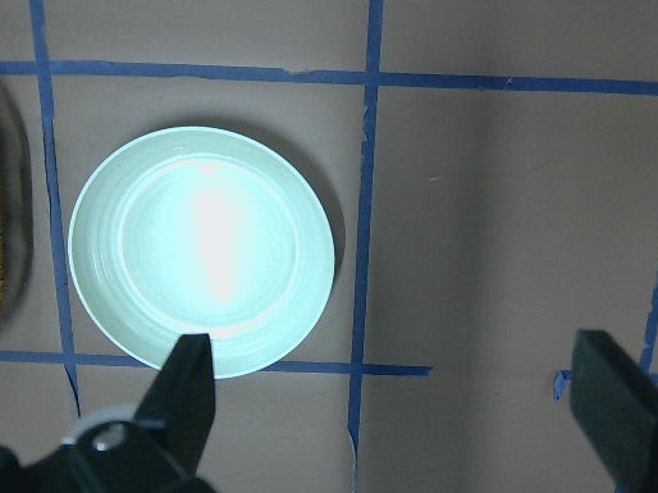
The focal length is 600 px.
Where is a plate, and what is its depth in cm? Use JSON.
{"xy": [200, 234], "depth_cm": 46.0}
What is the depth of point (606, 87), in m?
0.43
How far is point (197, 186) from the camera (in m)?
0.45
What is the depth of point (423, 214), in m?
0.46
